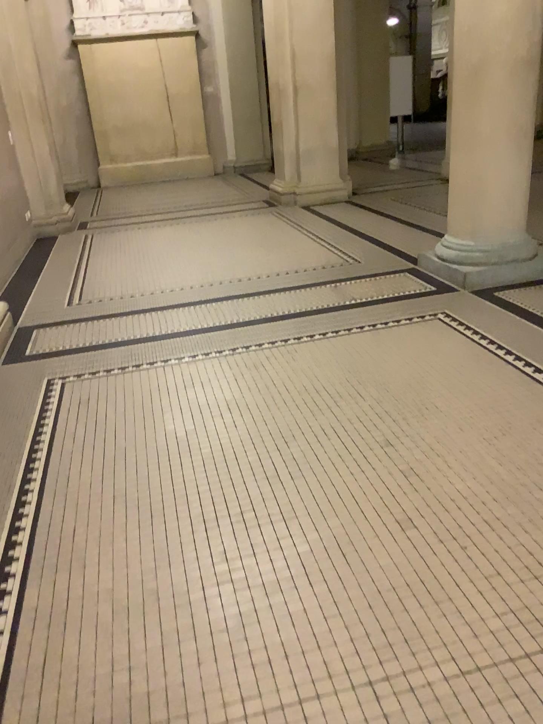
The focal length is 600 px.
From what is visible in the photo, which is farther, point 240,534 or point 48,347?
point 48,347

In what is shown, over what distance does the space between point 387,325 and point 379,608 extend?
7.33 ft

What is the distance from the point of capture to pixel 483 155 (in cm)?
401

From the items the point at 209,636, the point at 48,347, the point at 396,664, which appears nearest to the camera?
the point at 396,664

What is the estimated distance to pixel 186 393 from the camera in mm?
3098

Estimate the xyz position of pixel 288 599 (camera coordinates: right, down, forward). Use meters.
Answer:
(0.05, 0.71, 1.73)

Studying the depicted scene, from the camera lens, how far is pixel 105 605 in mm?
1776

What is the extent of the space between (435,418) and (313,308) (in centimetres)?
165

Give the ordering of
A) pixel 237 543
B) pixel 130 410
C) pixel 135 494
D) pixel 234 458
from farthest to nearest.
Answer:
pixel 130 410
pixel 234 458
pixel 135 494
pixel 237 543

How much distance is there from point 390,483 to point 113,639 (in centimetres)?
107

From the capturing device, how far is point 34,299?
473 centimetres

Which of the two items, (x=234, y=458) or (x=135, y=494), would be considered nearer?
(x=135, y=494)

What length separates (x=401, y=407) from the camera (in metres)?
2.73

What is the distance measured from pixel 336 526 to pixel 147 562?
63cm

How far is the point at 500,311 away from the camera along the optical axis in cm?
372

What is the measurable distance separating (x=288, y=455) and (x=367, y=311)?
173 centimetres

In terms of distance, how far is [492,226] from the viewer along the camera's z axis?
13.7 ft

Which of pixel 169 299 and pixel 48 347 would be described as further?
pixel 169 299

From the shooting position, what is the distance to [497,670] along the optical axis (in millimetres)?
1472

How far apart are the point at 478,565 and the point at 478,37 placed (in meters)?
3.35

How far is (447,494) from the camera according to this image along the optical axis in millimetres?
2117

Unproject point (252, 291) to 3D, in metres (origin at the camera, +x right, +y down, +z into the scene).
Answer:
(-0.14, -0.47, 4.49)

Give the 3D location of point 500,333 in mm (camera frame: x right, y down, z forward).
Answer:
(1297, -115, 3395)
